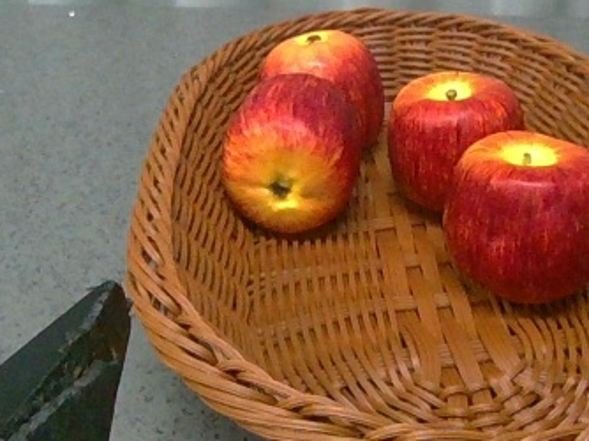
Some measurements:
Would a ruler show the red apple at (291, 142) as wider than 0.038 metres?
yep
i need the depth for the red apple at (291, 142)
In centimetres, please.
around 31.1 centimetres
